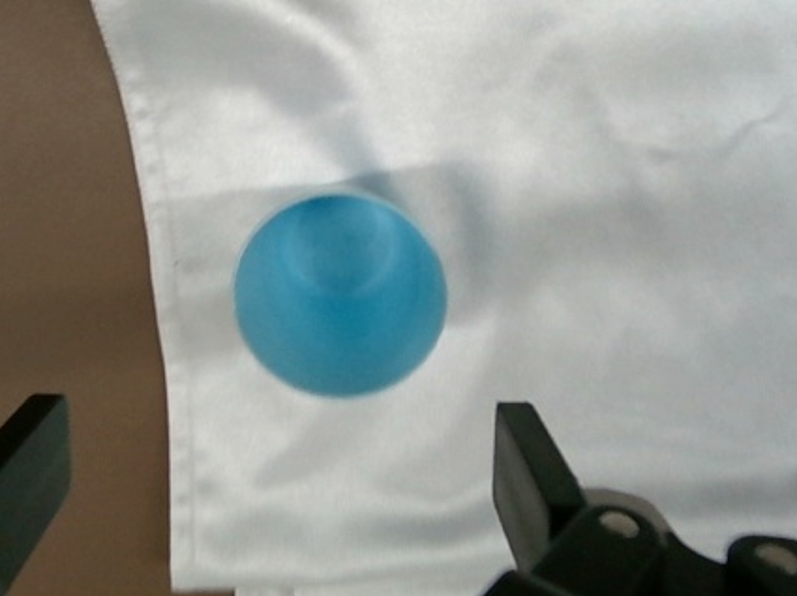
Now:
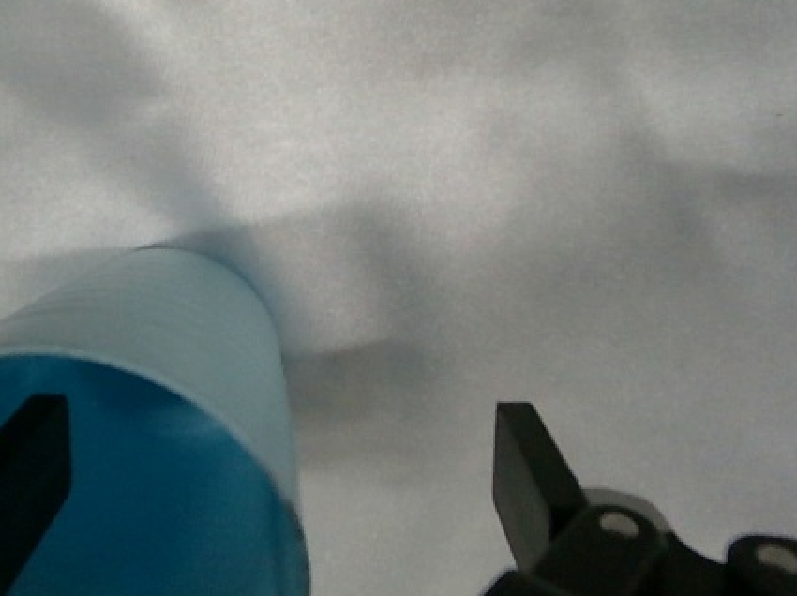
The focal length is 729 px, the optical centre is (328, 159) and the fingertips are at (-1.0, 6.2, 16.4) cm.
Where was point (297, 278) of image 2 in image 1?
[415, 201]
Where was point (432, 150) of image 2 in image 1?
[490, 132]
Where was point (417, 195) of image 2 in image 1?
[481, 157]
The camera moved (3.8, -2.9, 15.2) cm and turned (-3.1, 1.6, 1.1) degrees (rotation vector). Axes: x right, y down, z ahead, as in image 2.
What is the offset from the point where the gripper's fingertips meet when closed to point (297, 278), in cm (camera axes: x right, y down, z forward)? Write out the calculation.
Same point in image 1: (415, 201)
Lens distortion: small
Corrected for the turn = (415, 201) rotated by (3.1, -1.6, -1.1) degrees = (395, 160)
Parallax in y = 160 - 278 = -118 px
Pixels from centre = 160 - 159 = 1 px
Depth = (focal length * move down - pixels from centre * move ahead) / parallax = (729 * (-2.9) - 1 * 15.2) / (-118) = (-2114.1 - 15.2) / (-118) = -2129.3 / (-118) = 18.0 cm
Right of the camera = (x - centre x) * depth / focal length = (297 - 328) * 18.0 / 729 = -0.8 cm
Down from the camera = (y - centre y) * depth / focal length = (278 - 159) * 18.0 / 729 = 2.9 cm
From the fingertips = (right, down, depth) - fingertips = (-0.8, 2.9, 18.0) - (-1.0, 6.2, 16.4) = (0.2, -3.3, 1.6) cm
Would closing now pinch that exact spot? no
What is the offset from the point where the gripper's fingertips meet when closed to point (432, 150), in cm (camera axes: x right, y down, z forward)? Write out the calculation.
Same point in image 1: (490, 132)
Lens distortion: small
Corrected for the turn = (490, 132) rotated by (3.1, -1.6, -1.1) degrees = (468, 90)
Parallax in y = 90 - 150 = -60 px
Pixels from centre = 90 - 159 = -69 px
Depth = (focal length * move down - pixels from centre * move ahead) / parallax = (729 * (-2.9) - (-69) * 15.2) / (-60) = (-2114.1 - (-1048.8)) / (-60) = -1065.3 / (-60) = 17.8 cm
Right of the camera = (x - centre x) * depth / focal length = (432 - 328) * 17.8 / 729 = 2.5 cm
Down from the camera = (y - centre y) * depth / focal length = (150 - 159) * 17.8 / 729 = -0.2 cm
From the fingertips = (right, down, depth) - fingertips = (2.5, -0.2, 17.8) - (-1.0, 6.2, 16.4) = (3.5, -6.4, 1.4) cm
Would closing now pinch that exact spot? no
